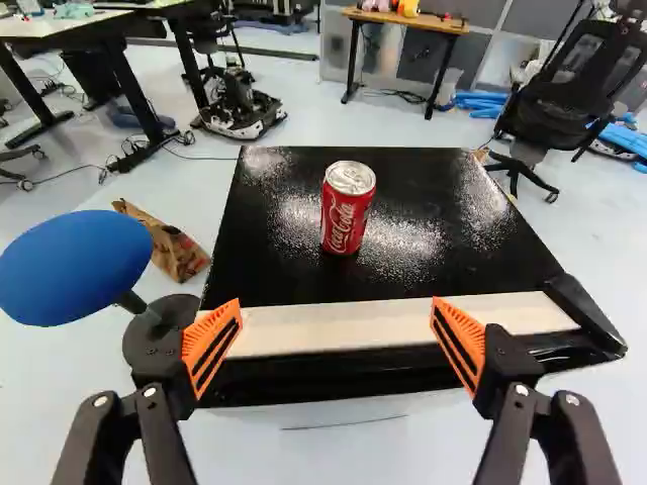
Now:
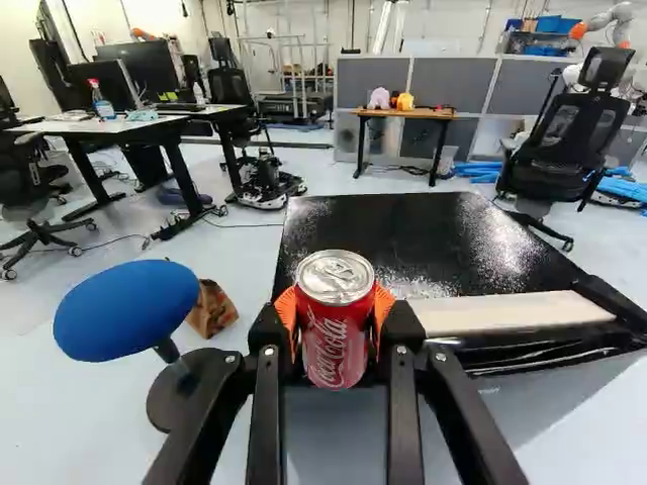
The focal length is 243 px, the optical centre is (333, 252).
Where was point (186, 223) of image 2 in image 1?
[146, 153]
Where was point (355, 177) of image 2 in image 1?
[343, 102]
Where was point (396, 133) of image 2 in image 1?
[395, 47]
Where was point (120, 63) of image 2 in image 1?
out of view
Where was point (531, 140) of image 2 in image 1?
[542, 73]
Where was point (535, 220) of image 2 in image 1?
[526, 167]
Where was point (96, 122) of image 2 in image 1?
[19, 21]
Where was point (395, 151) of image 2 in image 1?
[392, 70]
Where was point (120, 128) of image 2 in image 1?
[48, 30]
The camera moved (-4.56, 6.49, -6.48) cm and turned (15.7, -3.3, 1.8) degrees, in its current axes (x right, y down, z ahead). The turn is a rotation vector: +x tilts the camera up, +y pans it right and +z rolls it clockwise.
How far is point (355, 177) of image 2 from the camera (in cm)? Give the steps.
Same point in image 1: (343, 102)
Lens distortion: small
With the camera's turn undone = (343, 102) rotated by (-15.7, 3.3, -1.8) degrees = (352, 182)
Disparity in y = 182 − 177 = 5 px, too small to triangulate
Depth by eye ≈ 291.2 cm
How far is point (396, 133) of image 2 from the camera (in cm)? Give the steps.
Same point in image 1: (395, 47)
Lens distortion: small
With the camera's turn undone = (395, 47) rotated by (-15.7, 3.3, -1.8) degrees = (394, 138)
Disparity in y = 138 − 133 = 5 px, too small to triangulate
Depth by eye ≈ 298.7 cm
